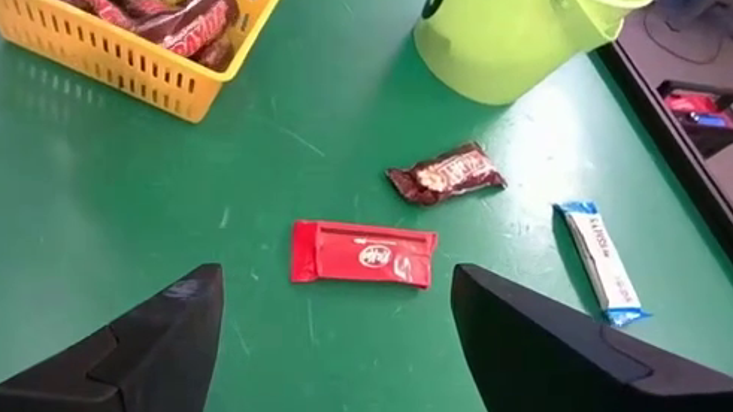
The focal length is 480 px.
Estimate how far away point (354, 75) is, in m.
0.374
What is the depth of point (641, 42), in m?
2.546
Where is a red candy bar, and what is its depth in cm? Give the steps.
Location: (354, 253)
Opposite edges: (293, 250), (431, 257)
Size in the image = sqrt((431 - 293)**2 + (257 - 250)**2) = 138 px
Actual size ~ 8.5 cm
Distance = focal length * actual size / size in the image = 480 * 8.5 / 138 = 29.6 cm
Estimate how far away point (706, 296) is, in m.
0.373
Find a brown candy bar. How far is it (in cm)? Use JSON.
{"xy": [460, 172], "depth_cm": 33.1}
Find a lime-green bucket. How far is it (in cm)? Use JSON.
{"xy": [530, 2], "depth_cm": 30.4}
